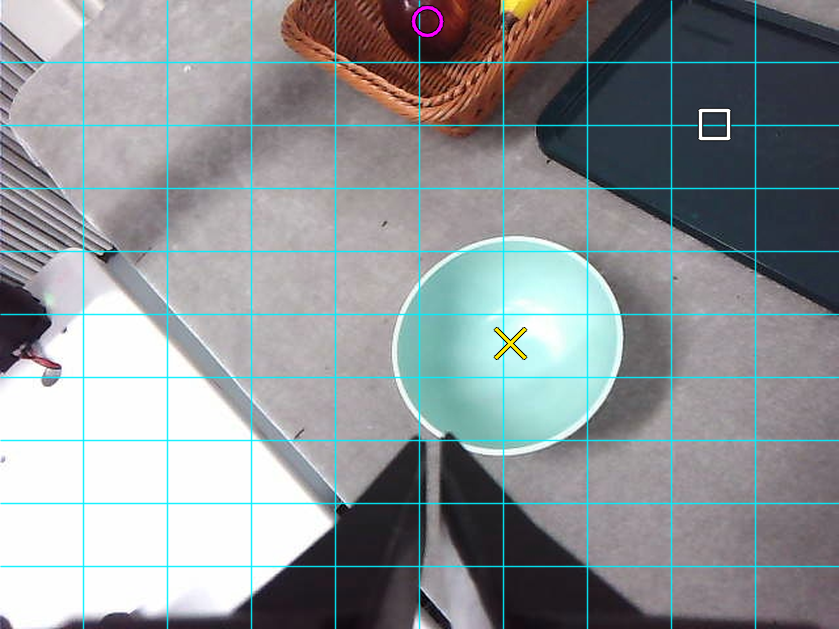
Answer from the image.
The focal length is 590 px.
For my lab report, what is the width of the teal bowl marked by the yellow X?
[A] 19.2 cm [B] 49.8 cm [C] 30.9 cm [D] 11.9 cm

D

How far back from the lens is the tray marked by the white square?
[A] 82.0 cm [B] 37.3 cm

B

